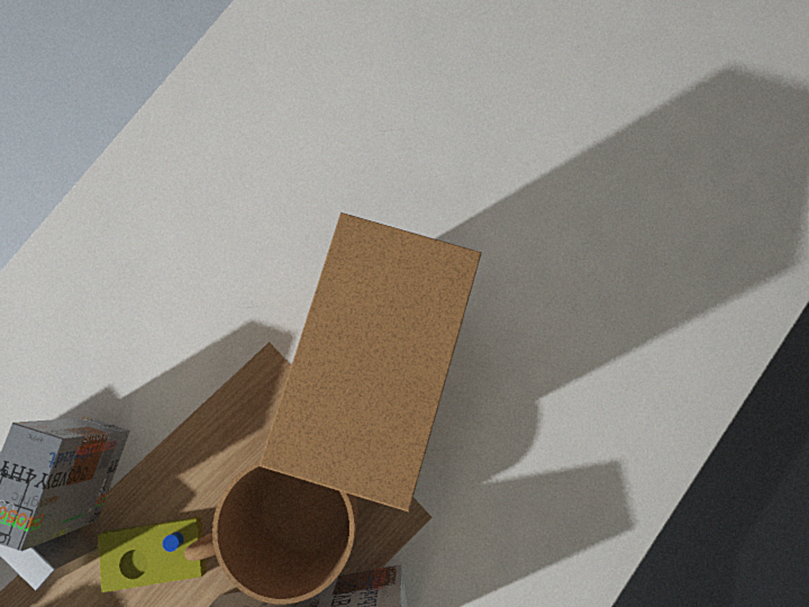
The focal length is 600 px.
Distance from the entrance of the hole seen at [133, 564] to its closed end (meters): 0.006 metres
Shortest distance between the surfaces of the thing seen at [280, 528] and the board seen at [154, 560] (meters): 0.023 metres
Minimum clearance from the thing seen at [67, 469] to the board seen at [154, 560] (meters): 0.011 metres
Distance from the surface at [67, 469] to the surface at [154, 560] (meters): 0.116 metres
